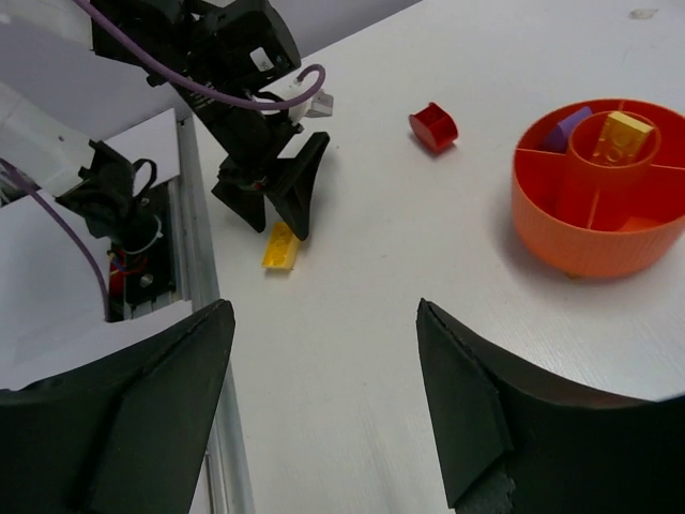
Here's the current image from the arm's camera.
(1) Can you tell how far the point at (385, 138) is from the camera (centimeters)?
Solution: About 57.3 cm.
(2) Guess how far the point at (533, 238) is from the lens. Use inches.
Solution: 14.9 in from the camera.
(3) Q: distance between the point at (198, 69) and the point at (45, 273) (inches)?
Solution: Around 18.1 in, point to point.
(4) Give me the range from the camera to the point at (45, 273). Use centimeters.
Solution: Somewhere near 63.9 cm.
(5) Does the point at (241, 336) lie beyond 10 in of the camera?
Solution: Yes.
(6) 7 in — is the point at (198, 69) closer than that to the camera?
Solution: No.
